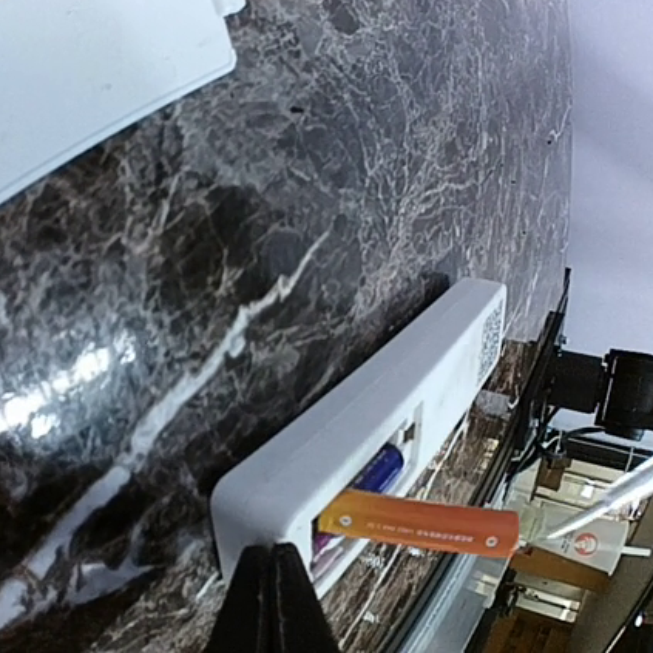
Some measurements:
In this shot from the gripper camera, is the purple battery located at (380, 474) aligned to within 0.4 inches with the direction the gripper points? Return JSON.
=> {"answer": false}
If the gripper kept going straight, would its path pass the orange battery located at (380, 517) more than 0.4 inches away? Return JSON.
=> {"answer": true}
